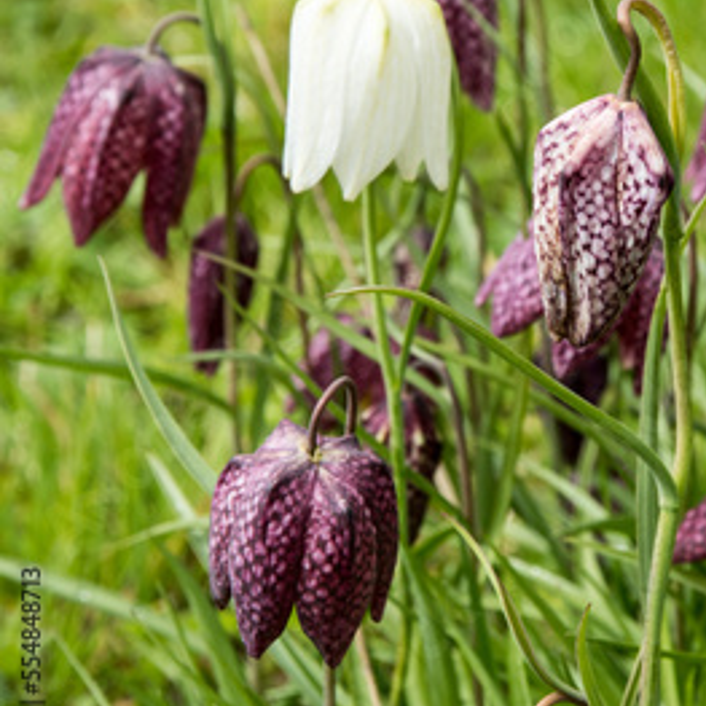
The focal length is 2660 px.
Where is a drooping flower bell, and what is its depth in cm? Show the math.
Position in the image: (304, 535)
Edges: (259, 656), (339, 379)
Size in the image = √((339 − 259)² + (656 − 379)²) = 288 px
Real size ≈ 5.1 cm
Depth = focal length × real size ÷ size in the image = 2660 × 5.1 ÷ 288 = 47.1 cm
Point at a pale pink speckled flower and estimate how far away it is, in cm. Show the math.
Position in the image: (594, 213)
Edges: (578, 344), (610, 95)
Size in the image = √((610 − 578)² + (344 − 95)²) = 251 px
Real size ≈ 4.2 cm
Depth = focal length × real size ÷ size in the image = 2660 × 4.2 ÷ 251 = 44.5 cm
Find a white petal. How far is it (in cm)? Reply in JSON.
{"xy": [379, 92], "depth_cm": 47.1}
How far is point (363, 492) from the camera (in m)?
0.47
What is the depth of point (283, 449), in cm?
48.0
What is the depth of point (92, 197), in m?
0.58
